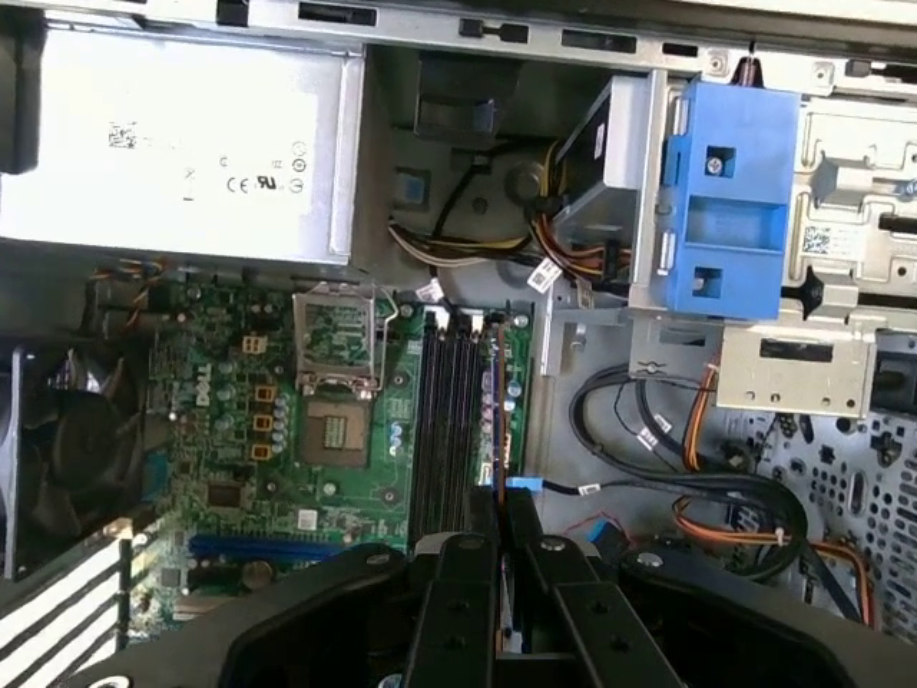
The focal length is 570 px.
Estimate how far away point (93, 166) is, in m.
0.205
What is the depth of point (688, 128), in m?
0.203
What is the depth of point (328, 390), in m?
0.354
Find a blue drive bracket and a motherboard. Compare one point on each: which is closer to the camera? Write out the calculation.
Blue drive bracket: at (727, 175), depth: about 20.4 cm
Motherboard: at (294, 394), depth: about 35.5 cm
Depths: 20.4 < 35.5
Closer to the camera: blue drive bracket
